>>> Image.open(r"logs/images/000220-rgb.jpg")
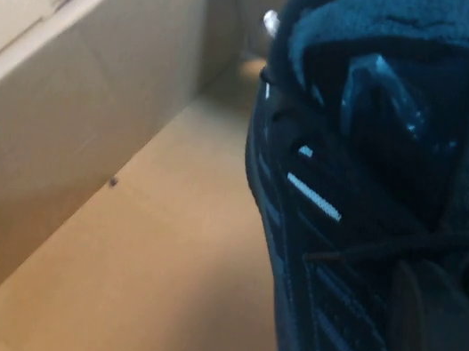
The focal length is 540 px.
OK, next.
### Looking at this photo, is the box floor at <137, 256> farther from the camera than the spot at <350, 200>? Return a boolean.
True

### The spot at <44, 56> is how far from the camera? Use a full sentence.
The spot at <44, 56> sits 31.6 centimetres from the camera.

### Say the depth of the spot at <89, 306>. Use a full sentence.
Measured from the camera, the spot at <89, 306> is 36.3 centimetres away.

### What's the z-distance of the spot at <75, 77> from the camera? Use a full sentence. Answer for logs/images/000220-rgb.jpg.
The camera is separated from the spot at <75, 77> by 33.8 centimetres.

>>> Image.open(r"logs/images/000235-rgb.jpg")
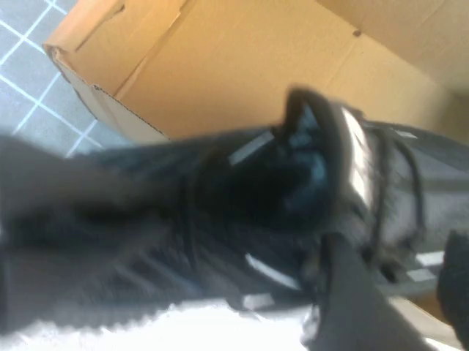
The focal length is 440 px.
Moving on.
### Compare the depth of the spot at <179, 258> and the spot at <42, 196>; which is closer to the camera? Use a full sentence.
Of the two, the spot at <179, 258> and the spot at <42, 196>, the one nearest the camera is the spot at <42, 196>.

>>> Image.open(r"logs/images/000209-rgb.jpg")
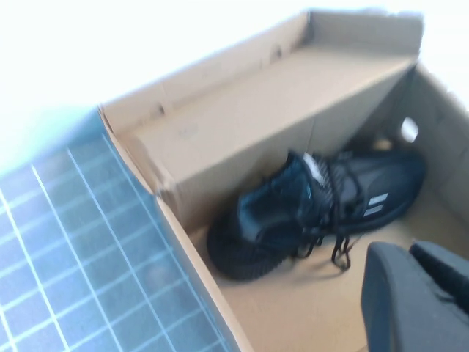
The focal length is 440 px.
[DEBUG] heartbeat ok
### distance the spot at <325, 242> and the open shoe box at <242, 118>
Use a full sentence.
The real-world distance between the spot at <325, 242> and the open shoe box at <242, 118> is approximately 17.9 centimetres.

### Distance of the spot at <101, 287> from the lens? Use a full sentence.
From the viewpoint of this photo, the spot at <101, 287> is 52.8 centimetres away.

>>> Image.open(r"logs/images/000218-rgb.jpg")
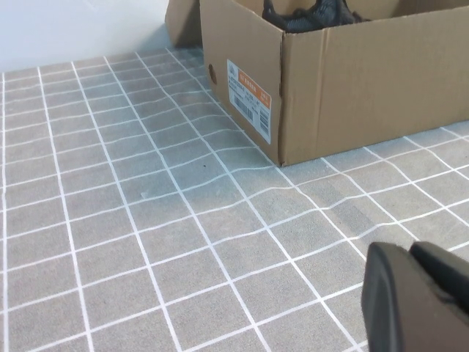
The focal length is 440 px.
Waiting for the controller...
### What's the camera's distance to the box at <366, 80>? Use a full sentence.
The box at <366, 80> has a depth from the camera of 39.0 centimetres.

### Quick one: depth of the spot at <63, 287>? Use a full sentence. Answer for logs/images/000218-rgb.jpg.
In camera coordinates, the spot at <63, 287> has a depth of 31.3 centimetres.

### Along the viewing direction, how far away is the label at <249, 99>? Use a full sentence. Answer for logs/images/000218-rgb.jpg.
The label at <249, 99> lies at roughly 44.5 centimetres from the camera.

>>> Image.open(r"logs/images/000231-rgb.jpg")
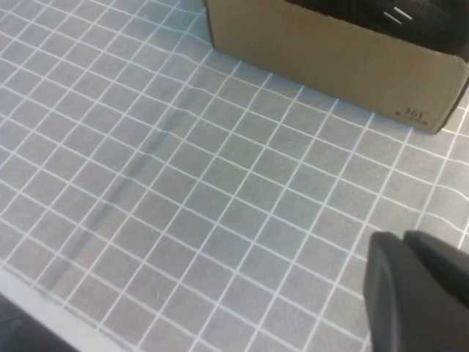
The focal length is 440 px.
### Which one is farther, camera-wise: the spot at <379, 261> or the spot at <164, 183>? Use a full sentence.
Between the spot at <379, 261> and the spot at <164, 183>, the more distant from the lens is the spot at <164, 183>.

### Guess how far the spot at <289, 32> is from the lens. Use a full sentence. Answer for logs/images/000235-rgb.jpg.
Seen from the camera, the spot at <289, 32> lies at a depth of 40.4 centimetres.

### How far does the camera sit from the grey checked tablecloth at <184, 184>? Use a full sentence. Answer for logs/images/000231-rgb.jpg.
Relative to the camera, the grey checked tablecloth at <184, 184> sits at a depth of 53.1 centimetres.

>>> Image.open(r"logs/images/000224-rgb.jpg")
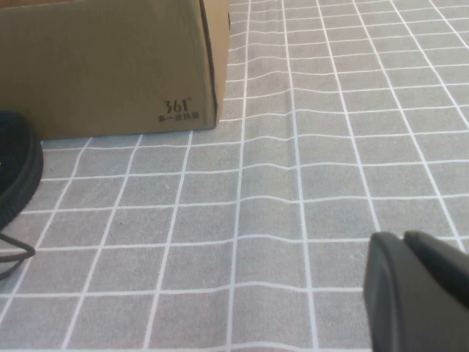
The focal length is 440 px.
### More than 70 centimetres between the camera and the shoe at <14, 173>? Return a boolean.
False

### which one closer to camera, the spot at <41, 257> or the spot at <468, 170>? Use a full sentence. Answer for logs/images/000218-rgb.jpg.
Depth-wise, of the spot at <41, 257> and the spot at <468, 170>, the nearer is the spot at <41, 257>.

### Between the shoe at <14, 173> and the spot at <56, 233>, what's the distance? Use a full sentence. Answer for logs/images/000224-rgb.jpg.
From the shoe at <14, 173> to the spot at <56, 233> it is 7.2 centimetres.

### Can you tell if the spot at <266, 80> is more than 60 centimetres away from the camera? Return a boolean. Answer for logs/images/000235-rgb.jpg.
False

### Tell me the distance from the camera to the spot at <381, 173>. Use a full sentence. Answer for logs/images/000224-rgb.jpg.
The photo places the spot at <381, 173> at a depth of 34.4 centimetres.

